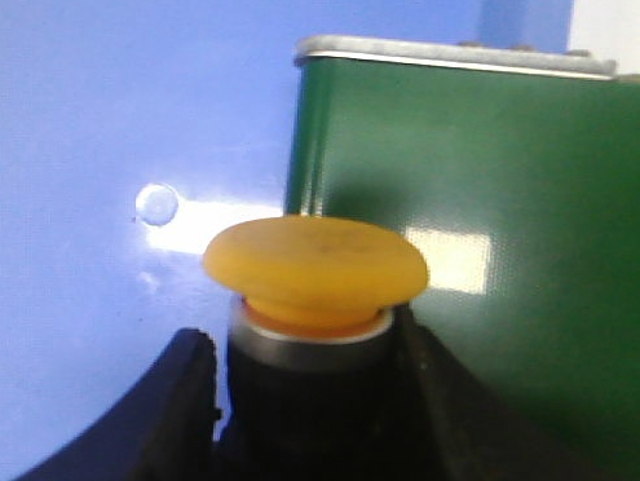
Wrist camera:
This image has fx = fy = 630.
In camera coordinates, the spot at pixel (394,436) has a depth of 11.5 cm.
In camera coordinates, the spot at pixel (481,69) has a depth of 16.5 cm.
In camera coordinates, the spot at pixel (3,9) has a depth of 24.0 cm.
